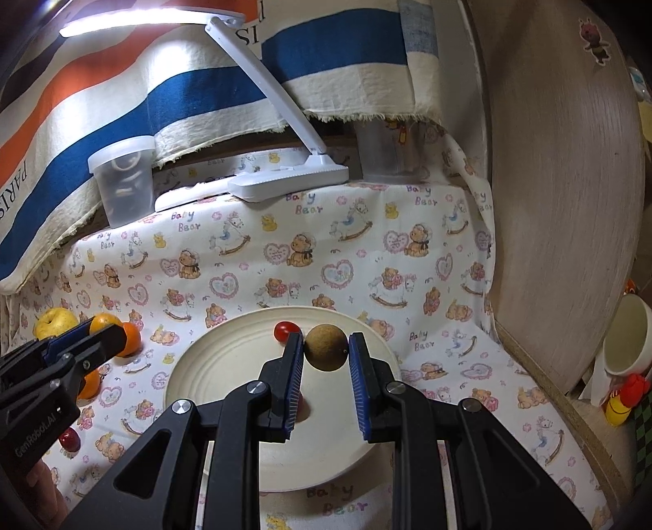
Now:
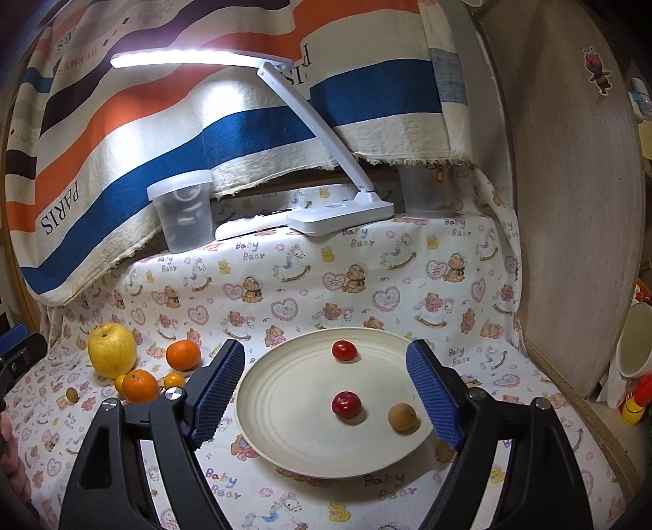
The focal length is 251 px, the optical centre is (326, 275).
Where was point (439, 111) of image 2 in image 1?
[404, 62]
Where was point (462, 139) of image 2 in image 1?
[429, 91]
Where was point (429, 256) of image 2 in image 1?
[387, 226]
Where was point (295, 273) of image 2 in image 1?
[233, 244]
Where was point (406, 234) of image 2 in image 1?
[361, 200]
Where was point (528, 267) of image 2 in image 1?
[503, 245]
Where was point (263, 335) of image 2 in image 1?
[203, 315]
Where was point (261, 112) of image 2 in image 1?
[208, 72]
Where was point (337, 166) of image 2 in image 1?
[287, 127]
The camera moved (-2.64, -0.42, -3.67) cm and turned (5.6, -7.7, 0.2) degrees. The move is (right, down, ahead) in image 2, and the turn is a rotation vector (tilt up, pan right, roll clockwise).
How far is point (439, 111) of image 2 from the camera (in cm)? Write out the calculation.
Same point in image 1: (404, 62)
Lens distortion: too large to triangulate
Depth by eye: about 19.6 cm
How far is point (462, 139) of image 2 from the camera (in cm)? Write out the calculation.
Same point in image 1: (429, 91)
Lens distortion: too large to triangulate
Depth by eye: about 18.6 cm
